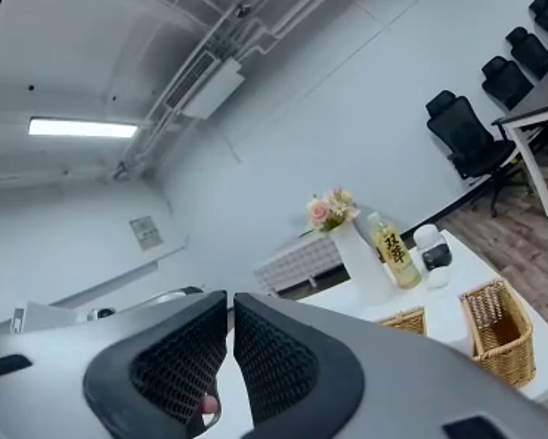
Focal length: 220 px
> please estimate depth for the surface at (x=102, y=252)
approx. 96.1 in
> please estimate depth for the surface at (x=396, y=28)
approx. 74.5 in
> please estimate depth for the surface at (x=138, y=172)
approx. 128.3 in
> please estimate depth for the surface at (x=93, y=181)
approx. 104.5 in
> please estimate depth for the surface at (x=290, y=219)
approx. 89.6 in
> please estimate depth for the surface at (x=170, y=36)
approx. 69.6 in
